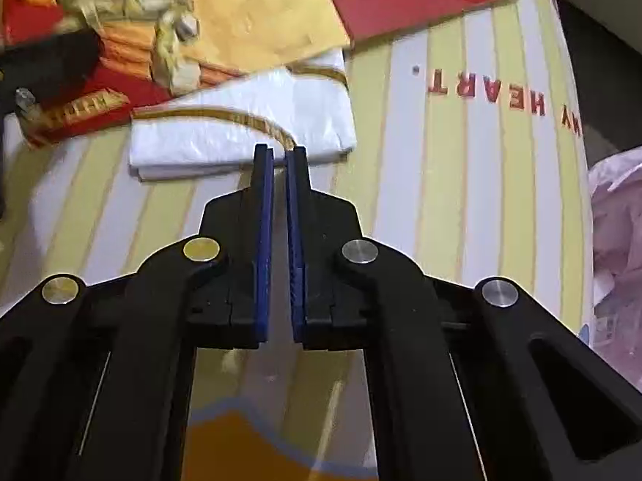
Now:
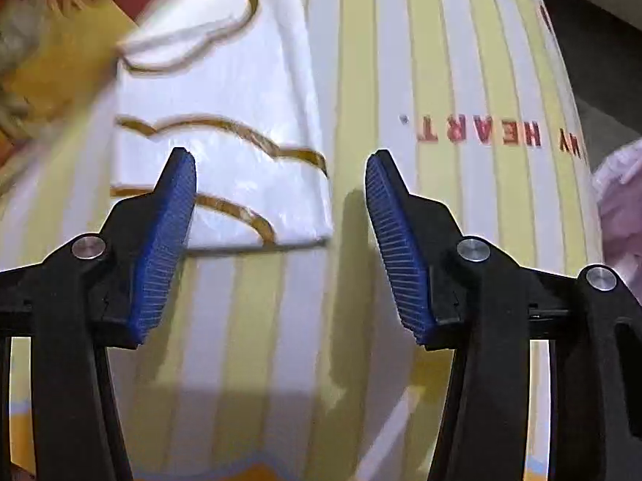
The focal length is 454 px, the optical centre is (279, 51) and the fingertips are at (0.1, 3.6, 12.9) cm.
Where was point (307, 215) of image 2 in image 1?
[330, 127]
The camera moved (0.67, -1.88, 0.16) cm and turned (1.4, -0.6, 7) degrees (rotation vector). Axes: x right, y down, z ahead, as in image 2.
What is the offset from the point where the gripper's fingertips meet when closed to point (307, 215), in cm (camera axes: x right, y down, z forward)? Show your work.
Same point in image 1: (330, 127)
Lens distortion: too large to triangulate
Depth ≈ 12.9 cm
Right of the camera ≈ 0.8 cm
Down from the camera ≈ 4.9 cm
From the fingertips = (right, down, depth) − fingertips = (0.8, 4.9, 12.9) − (0.1, 3.6, 12.9) = (0.7, 1.3, 0.0) cm
Between the fingers? maybe
